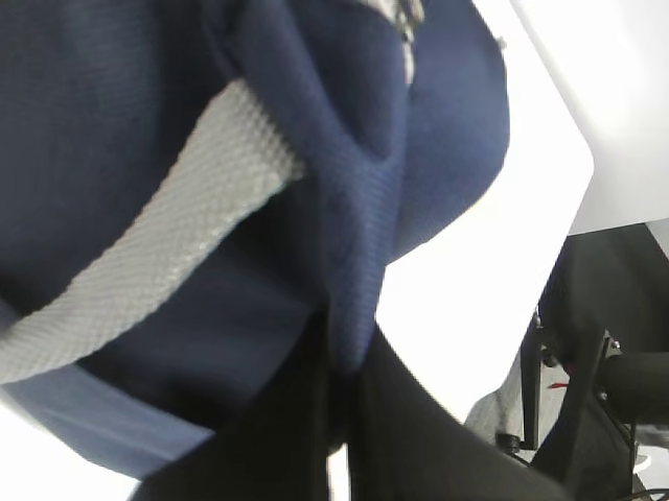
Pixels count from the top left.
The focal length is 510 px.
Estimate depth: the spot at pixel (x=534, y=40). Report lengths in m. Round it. 0.66m.
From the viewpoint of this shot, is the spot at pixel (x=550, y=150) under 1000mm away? Yes.
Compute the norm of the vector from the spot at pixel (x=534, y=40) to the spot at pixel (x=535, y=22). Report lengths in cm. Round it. 2cm.
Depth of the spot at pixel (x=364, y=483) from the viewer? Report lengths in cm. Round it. 8cm.
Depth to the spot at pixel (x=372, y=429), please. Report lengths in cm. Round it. 7cm.
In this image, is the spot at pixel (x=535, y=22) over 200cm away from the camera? No.
